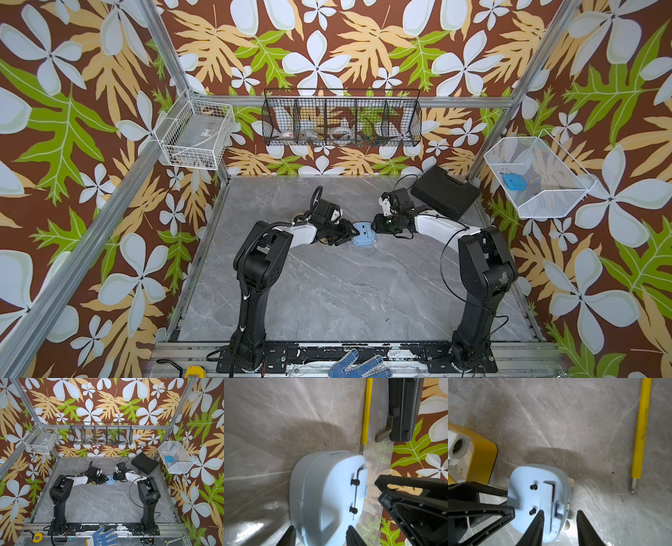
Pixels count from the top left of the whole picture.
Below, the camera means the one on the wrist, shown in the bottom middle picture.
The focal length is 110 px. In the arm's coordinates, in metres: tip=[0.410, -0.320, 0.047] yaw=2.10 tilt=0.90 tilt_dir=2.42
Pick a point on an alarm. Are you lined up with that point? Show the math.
Alarm: pixel (326, 493)
Going straight down, the gripper lands at: (320, 532)
Gap right in the picture ≈ -0.004 m
Gap up in the picture ≈ 0.039 m
Picture right, in the arm's axes = (cos(yaw), sin(yaw)) = (cos(2.10), sin(2.10)) = (-0.505, 0.863)
Picture up, in the arm's axes = (-sin(yaw), cos(yaw)) = (-0.863, -0.505)
Move = gap right · picture right + gap up · picture up = -0.004 · (-0.505, 0.863) + 0.039 · (-0.863, -0.505) = (-0.032, -0.023) m
Target = tip + move = (0.410, -0.320) + (-0.032, -0.023) = (0.378, -0.343) m
Distance to move = √((-0.032)² + (-0.023)²) = 0.039 m
Lined up (within 0.02 m)? 0.039 ≥ 0.02, so no
